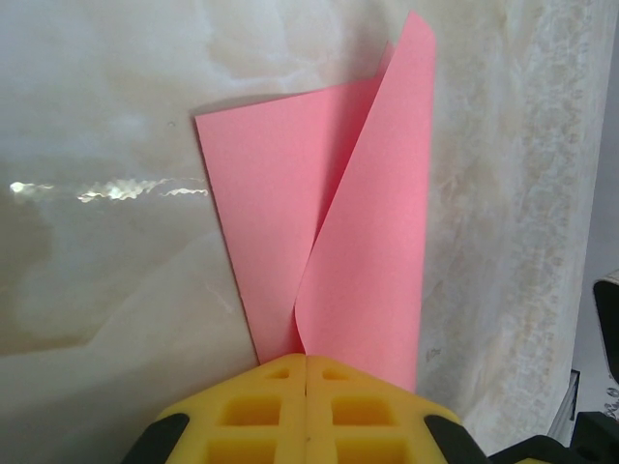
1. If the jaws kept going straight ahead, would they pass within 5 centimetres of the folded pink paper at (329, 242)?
Yes
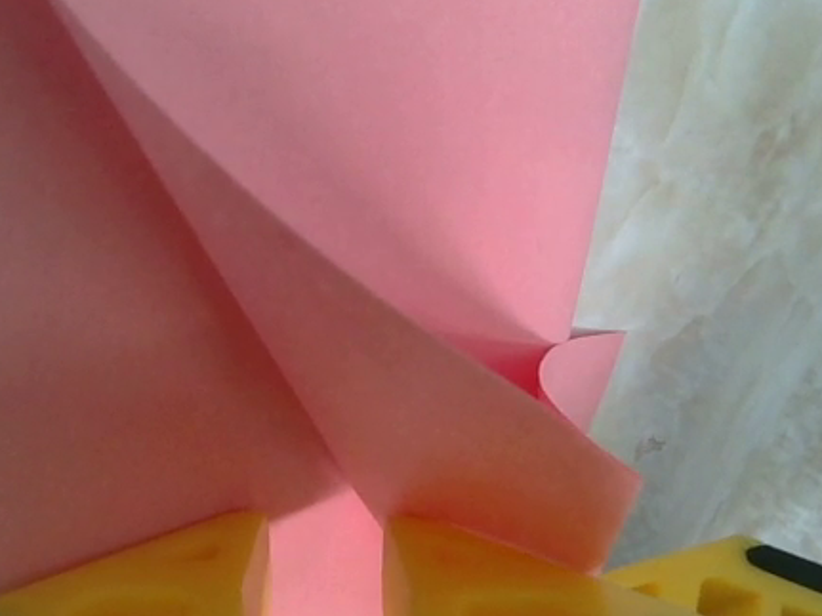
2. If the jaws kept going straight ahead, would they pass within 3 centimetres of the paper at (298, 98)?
No
